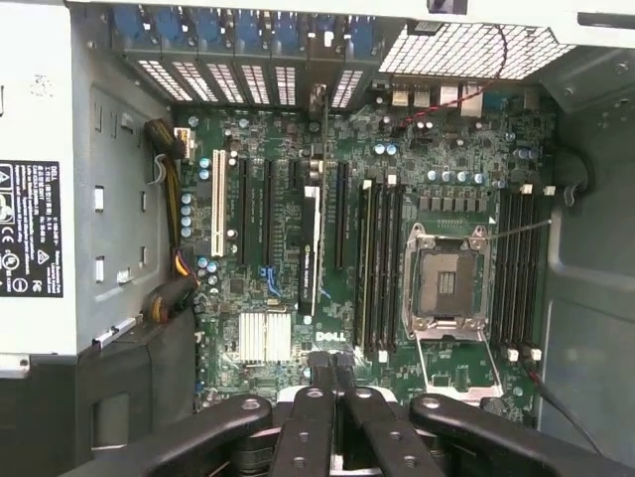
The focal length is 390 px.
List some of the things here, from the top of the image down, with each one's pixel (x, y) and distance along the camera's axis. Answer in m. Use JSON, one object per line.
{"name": "black cable bundle", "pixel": [158, 131], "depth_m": 0.254}
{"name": "green computer motherboard", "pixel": [299, 229], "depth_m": 0.332}
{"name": "black cable bundle", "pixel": [174, 295], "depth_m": 0.267}
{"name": "black cable bundle", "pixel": [542, 389], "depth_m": 0.320}

